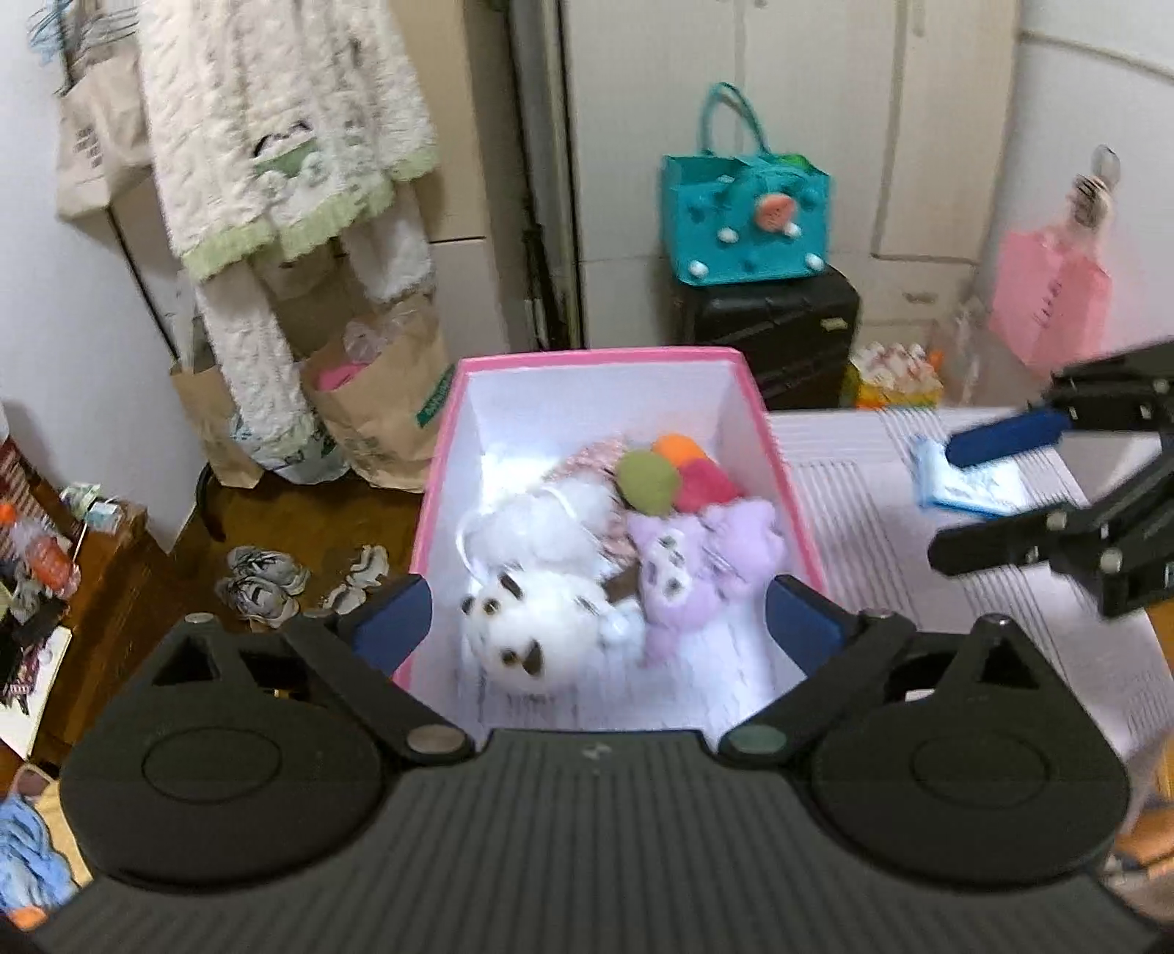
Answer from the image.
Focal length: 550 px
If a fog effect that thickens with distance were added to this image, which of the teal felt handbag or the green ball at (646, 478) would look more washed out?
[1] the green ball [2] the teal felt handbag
[2]
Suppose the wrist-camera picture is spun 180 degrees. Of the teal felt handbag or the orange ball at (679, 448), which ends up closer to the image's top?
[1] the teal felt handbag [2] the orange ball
[2]
